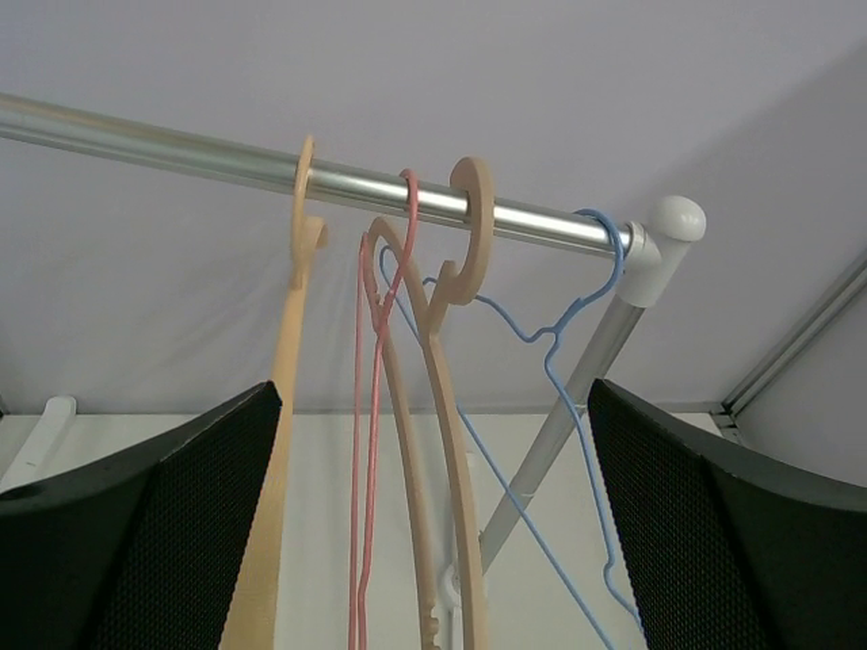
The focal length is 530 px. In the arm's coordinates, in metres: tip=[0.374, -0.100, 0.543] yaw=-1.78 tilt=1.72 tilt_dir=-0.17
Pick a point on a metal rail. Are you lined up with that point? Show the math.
Metal rail: at (164, 142)
Spot straight below the gripper: below the image
Gap right in the image ≈ -0.126 m
Gap up in the image ≈ 0.141 m
Image right, in the arm's axes = (cos(yaw), sin(yaw)) = (cos(-1.78), sin(-1.78)) = (-0.208, -0.978)
Image up, in the arm's axes = (-sin(yaw), cos(yaw)) = (0.978, -0.208)
Move = gap right * image right + gap up * image up = -0.126 * (-0.208, -0.978) + 0.141 * (0.978, -0.208) = (0.164, 0.094) m
Goal = tip + move = (0.374, -0.100) + (0.164, 0.094) = (0.538, -0.006) m
Distance to move = sqrt(0.164^2 + 0.094^2) = 0.189 m
Lined up (within 0.02 m)? 0.189 >= 0.02, so no
